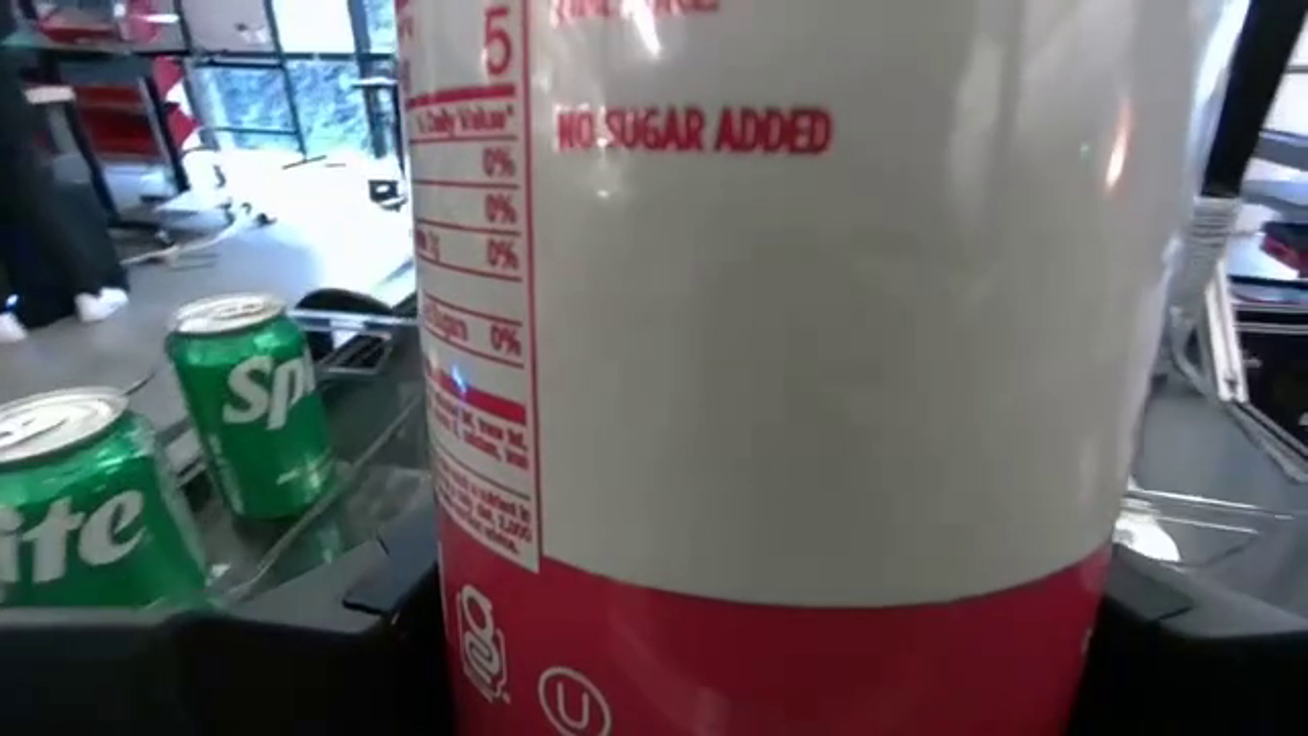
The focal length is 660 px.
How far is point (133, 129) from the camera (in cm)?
345.3
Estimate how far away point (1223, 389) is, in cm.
53.6
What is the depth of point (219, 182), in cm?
370.6
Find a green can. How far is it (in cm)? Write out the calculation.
Location: (238, 348)
Endpoints: (220, 297), (294, 514)
Size in pixels = √((294 - 220)² + (514 - 297)²) = 229 px
Real size ≈ 12.9 cm
Distance = focal length · real size / size in pixels = 660 · 12.9 / 229 = 37.2 cm
